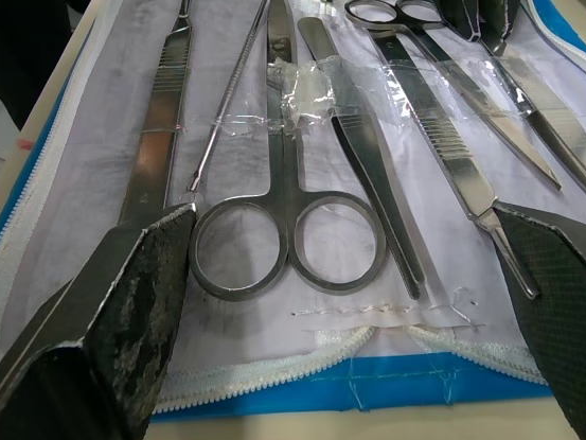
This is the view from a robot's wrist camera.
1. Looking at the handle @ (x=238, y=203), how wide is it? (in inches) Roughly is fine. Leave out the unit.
1
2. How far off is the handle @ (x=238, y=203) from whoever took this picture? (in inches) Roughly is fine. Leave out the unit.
4
